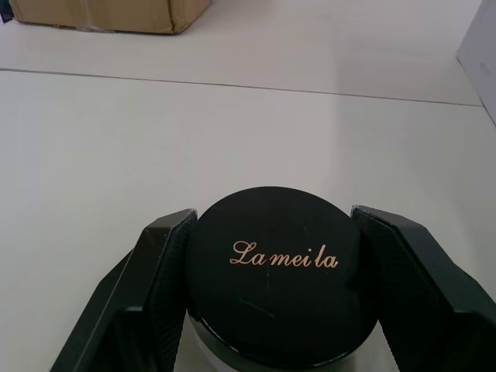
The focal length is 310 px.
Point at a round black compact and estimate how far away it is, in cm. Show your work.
Position in the image: (281, 279)
Endpoints: (188, 281), (374, 275)
Apparent size = √((374 − 188)² + (281 − 275)²) = 186 px
Physical size ≈ 4.5 cm
Depth = focal length × physical size / apparent size = 310 × 4.5 / 186 = 7.5 cm
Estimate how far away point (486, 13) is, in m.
0.207
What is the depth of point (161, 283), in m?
0.062
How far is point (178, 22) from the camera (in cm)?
25.5
